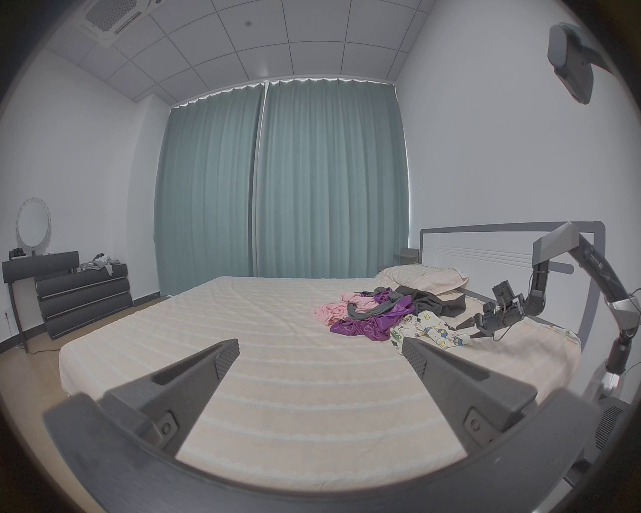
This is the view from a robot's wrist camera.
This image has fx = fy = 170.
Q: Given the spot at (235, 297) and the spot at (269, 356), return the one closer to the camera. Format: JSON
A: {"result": "spot at (269, 356)"}
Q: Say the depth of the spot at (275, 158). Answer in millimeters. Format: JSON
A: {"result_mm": 1754}
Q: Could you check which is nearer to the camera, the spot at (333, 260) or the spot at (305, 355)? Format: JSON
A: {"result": "spot at (305, 355)"}
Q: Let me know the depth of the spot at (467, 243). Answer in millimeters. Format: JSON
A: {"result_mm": 940}
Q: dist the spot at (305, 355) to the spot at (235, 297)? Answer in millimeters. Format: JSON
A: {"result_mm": 692}
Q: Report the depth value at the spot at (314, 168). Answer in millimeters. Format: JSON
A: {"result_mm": 1771}
